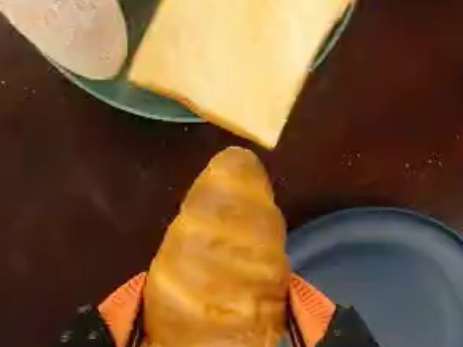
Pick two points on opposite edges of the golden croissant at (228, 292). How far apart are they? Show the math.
Actual span ≈ 6.2 cm
Opposite edges: (143, 288), (285, 296)
Apparent span = √((285 - 143)² + (296 - 288)²) = 142 px
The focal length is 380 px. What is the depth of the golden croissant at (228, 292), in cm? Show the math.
Distance = focal length × actual span / apparent span = 380 × 6.2 / 142 = 16.6 cm
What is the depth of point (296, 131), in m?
0.302
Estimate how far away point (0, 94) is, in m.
0.275
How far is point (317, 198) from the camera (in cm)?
31.3
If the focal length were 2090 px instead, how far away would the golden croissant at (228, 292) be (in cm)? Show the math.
Distance = focal length × actual span / apparent span = 2090 × 6.2 / 142 = 91.3 cm
